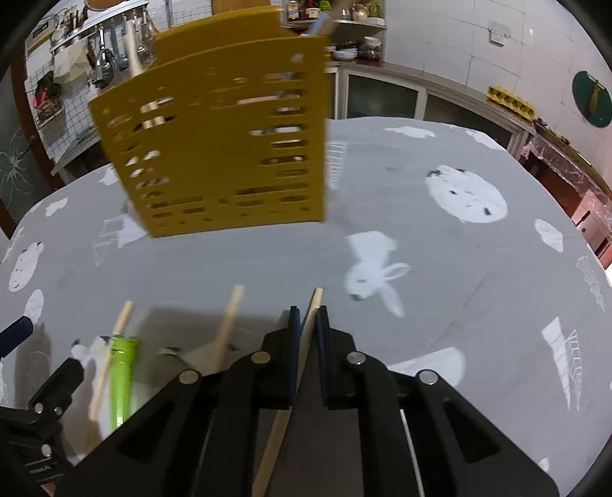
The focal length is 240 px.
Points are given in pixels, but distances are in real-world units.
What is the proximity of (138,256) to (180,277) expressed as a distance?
0.054m

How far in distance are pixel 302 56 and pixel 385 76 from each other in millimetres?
1212

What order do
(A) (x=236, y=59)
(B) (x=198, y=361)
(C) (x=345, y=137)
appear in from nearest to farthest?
(A) (x=236, y=59), (B) (x=198, y=361), (C) (x=345, y=137)

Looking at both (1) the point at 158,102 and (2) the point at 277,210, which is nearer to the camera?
(1) the point at 158,102

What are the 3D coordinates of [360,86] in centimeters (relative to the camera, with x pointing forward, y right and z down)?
(108.2, 30.6, -93.5)

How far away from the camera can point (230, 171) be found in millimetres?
138

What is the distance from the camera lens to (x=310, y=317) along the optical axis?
12.5 cm

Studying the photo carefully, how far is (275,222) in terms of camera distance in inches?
6.85

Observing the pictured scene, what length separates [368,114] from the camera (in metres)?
1.185

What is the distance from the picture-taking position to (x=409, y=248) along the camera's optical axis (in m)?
0.156

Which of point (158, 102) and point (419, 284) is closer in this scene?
point (158, 102)

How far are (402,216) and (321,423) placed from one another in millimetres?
155

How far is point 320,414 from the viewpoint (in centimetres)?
9.4

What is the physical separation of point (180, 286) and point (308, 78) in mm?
149

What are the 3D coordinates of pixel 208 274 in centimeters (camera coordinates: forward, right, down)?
(14.7, -6.6, 1.6)

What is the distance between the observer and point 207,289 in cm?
14.0

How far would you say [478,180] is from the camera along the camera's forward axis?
21.5cm
